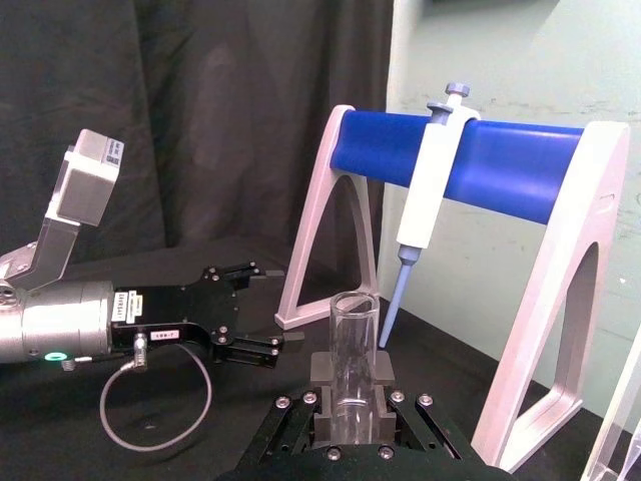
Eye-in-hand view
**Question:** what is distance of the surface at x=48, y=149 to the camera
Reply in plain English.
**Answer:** In this image, the depth of the surface at x=48, y=149 is roughly 57.3 cm.

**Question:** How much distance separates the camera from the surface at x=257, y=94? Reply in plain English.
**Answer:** The distance between the lens and the surface at x=257, y=94 is 72.6 cm.

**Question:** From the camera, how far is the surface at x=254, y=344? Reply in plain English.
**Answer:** The image puts the surface at x=254, y=344 at a depth of 31.7 cm.

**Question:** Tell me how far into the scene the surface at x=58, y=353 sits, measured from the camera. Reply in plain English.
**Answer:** Seen from the camera, the surface at x=58, y=353 lies at a depth of 27.8 cm.

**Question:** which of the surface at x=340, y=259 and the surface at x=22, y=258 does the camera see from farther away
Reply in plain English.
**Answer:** Between the surface at x=22, y=258 and the surface at x=340, y=259, the one that lies farther from the camera is the surface at x=340, y=259.

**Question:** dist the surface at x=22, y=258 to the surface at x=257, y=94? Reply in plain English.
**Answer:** The real-world distance between the surface at x=22, y=258 and the surface at x=257, y=94 is approximately 55.6 cm.

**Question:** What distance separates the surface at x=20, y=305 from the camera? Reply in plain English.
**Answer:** The surface at x=20, y=305 appears at a camera distance of 26.3 cm.

